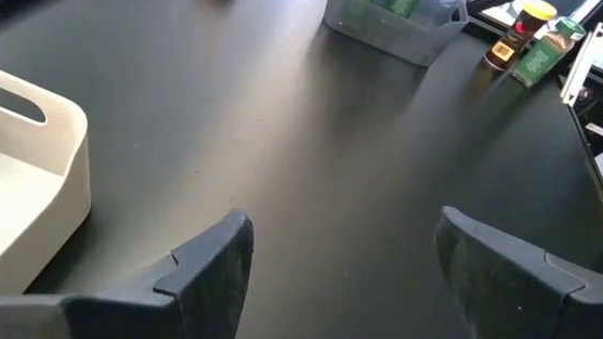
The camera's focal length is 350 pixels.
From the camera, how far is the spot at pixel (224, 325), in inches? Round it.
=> 3 inches.
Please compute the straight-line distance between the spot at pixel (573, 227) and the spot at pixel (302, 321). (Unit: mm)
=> 358 millimetres.
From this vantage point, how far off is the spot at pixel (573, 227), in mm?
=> 405 millimetres.
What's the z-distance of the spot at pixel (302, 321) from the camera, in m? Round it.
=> 0.25 metres.
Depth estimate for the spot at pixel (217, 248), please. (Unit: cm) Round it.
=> 8 centimetres.
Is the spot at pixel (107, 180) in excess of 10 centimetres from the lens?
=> Yes.
